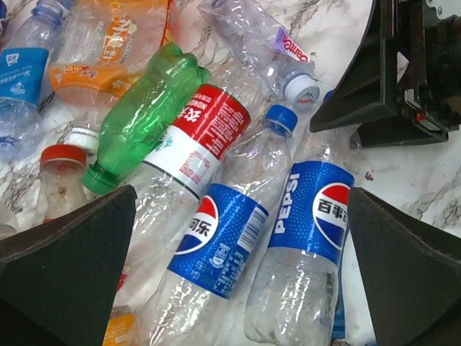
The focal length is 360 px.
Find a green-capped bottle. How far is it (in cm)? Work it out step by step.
Location: (133, 127)
Endpoints: (88, 188), (190, 53)
Apparent size = √((190 − 88)² + (188 − 53)²) = 169 px
Actual size ≈ 15.8 cm
Depth = focal length × actual size / apparent size = 360 × 15.8 / 169 = 33.7 cm
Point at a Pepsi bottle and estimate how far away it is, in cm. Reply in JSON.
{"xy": [291, 302], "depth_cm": 25.2}
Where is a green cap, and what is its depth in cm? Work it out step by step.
Location: (100, 180)
Endpoints: (93, 192), (107, 171)
Apparent size = √((107 − 93)² + (192 − 171)²) = 25 px
Actual size ≈ 2.3 cm
Depth = focal length × actual size / apparent size = 360 × 2.3 / 25 = 33.1 cm
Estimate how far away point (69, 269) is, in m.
0.097
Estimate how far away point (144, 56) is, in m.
0.364
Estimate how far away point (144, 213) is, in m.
0.286
